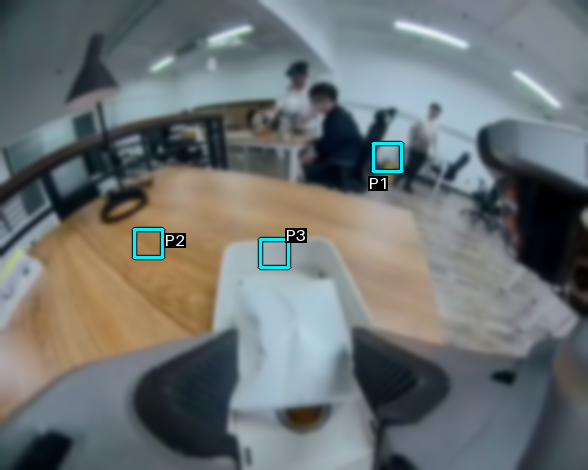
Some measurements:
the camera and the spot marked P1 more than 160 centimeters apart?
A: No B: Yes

B

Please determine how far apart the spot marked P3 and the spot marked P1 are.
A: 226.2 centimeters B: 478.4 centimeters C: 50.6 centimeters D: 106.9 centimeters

B

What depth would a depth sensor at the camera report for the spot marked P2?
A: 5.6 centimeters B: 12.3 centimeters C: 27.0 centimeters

C

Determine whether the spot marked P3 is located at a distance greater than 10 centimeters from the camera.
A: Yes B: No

A

